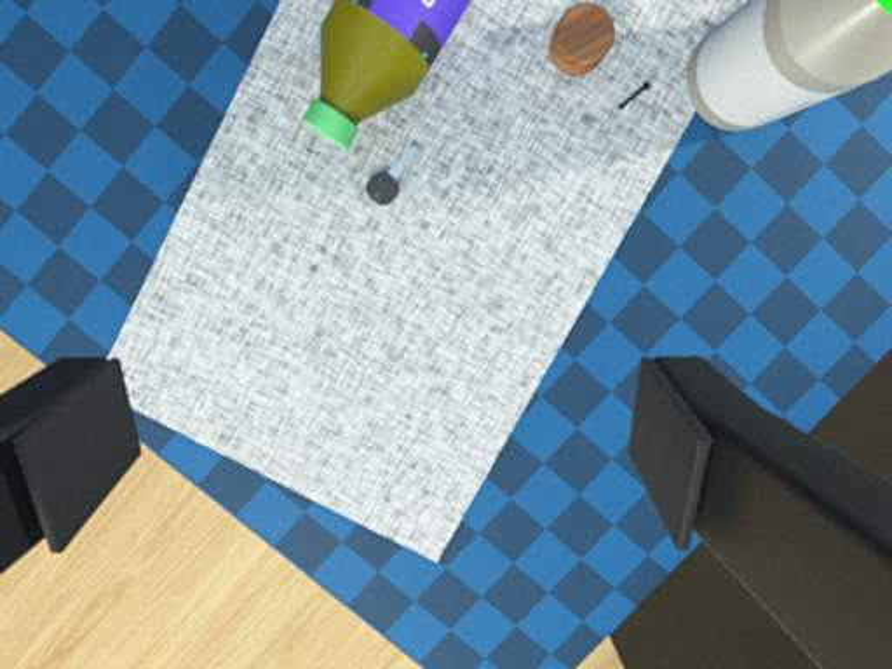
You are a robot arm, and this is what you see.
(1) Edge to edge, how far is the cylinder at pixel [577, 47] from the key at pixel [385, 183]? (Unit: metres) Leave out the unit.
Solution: 0.099
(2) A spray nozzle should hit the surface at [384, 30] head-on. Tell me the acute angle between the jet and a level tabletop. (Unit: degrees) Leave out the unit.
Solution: 78
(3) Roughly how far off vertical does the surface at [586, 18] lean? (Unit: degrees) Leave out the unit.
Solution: 90
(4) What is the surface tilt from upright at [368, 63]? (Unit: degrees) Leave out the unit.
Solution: 56
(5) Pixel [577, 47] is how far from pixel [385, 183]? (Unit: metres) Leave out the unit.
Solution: 0.138
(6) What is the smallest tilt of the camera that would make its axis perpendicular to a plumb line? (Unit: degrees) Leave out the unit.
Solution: 83
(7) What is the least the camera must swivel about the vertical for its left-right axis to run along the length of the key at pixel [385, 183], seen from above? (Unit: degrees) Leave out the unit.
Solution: 49
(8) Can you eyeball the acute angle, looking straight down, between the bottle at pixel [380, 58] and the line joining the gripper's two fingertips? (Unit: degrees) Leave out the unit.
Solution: 57
